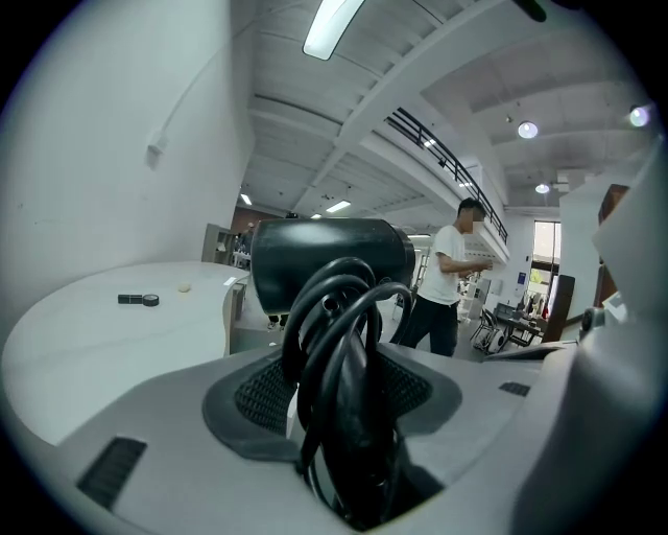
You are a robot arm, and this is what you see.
camera-to-spot at pixel (356,270) distance	10.5 cm.
further back: the spot at pixel (391,140) or the spot at pixel (363,204)	The spot at pixel (363,204).
dist the spot at pixel (208,329) to the spot at pixel (363,204)	450.8 cm.
the spot at pixel (438,275) distance from lens	108.2 cm.
more distant: the spot at pixel (409,175) or the spot at pixel (247,370)	The spot at pixel (409,175).
estimated depth of the spot at pixel (208,329)	31.2 cm.
